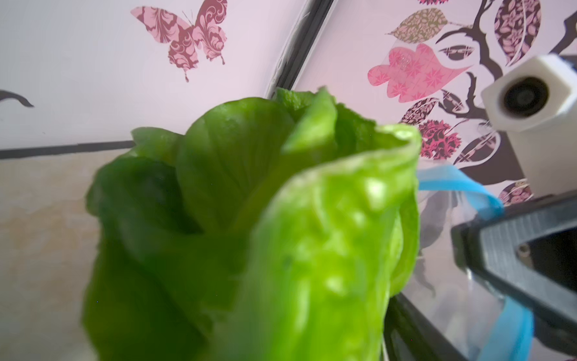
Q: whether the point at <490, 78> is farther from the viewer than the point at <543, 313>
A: Yep
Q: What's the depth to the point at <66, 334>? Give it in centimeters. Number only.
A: 22.3
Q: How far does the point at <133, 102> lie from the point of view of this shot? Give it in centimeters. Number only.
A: 41.6
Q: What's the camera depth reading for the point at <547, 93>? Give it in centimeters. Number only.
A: 11.1
